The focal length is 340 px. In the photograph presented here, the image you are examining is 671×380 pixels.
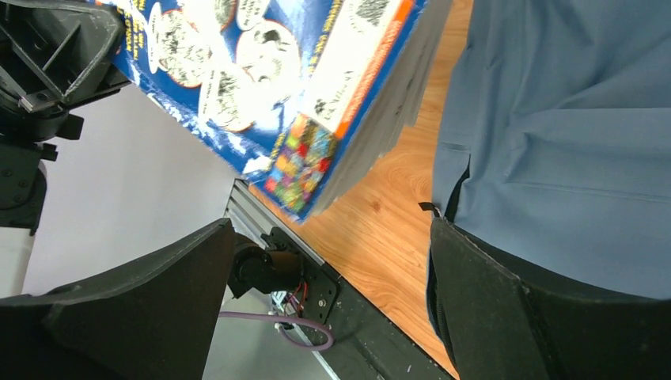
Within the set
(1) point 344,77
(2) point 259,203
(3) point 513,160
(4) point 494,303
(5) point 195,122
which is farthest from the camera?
(2) point 259,203

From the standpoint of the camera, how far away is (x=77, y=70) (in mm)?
240

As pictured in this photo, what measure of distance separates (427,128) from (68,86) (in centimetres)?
35.3

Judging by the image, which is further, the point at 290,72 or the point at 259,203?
the point at 259,203

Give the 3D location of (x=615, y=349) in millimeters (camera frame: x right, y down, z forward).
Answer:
(45, 26, 54)

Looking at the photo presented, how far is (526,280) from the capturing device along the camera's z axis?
0.263ft

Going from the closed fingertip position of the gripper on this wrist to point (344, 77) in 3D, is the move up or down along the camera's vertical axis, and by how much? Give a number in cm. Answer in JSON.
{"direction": "up", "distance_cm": 6.8}

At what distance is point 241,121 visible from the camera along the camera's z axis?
0.189 metres

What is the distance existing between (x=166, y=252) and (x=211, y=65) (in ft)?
0.401

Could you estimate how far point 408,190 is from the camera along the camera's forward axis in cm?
42.6

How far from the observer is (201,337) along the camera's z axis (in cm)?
11.5

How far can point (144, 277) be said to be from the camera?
0.281ft

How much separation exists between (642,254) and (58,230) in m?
0.778

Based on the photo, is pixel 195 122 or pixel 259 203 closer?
pixel 195 122

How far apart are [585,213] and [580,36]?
0.122m

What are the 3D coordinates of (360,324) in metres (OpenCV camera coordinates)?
(0.038, 0.181, 0.451)

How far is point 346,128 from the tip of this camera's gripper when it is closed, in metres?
0.049

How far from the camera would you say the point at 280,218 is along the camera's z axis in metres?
0.630

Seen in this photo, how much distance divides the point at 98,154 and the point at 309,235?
40.0 centimetres

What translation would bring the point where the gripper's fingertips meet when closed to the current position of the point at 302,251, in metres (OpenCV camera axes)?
(-0.042, 0.086, 0.408)

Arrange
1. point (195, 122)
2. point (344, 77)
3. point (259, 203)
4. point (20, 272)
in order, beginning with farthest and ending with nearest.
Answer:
point (259, 203) → point (20, 272) → point (195, 122) → point (344, 77)

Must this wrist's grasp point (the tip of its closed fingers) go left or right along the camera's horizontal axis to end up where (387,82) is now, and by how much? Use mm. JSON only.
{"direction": "right", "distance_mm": 31}

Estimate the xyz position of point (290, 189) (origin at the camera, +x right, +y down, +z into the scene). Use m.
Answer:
(-0.023, 0.001, 0.187)

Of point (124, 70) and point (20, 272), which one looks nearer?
point (124, 70)

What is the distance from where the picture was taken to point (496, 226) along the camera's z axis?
0.260 m

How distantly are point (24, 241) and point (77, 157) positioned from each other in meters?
0.332

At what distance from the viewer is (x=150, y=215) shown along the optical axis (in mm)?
691
